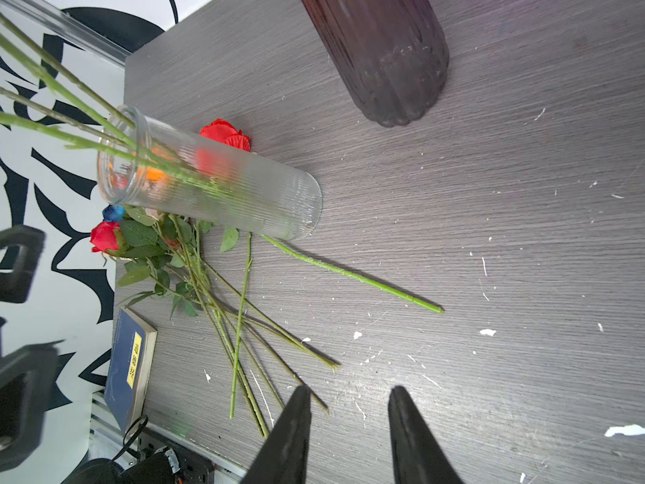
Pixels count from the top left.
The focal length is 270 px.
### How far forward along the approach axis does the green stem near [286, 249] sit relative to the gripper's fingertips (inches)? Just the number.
10

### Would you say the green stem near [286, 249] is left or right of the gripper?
left

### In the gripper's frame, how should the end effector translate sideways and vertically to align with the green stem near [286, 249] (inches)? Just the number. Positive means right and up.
(-3, -3)

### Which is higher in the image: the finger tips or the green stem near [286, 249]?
the green stem near [286, 249]

